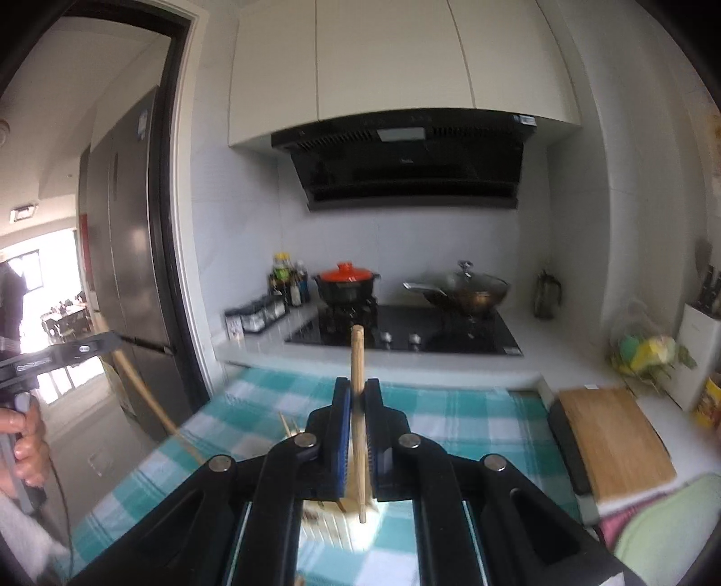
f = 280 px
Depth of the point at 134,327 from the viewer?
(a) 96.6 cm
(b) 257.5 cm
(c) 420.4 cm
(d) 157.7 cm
a
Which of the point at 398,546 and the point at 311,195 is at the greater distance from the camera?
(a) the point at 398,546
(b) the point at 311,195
b
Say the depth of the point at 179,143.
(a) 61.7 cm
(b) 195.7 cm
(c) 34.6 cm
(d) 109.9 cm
a
